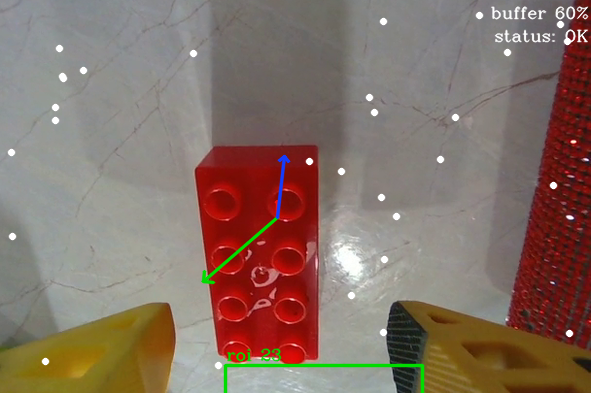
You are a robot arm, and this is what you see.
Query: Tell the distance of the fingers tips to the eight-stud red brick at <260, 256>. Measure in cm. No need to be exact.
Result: about 2 centimeters
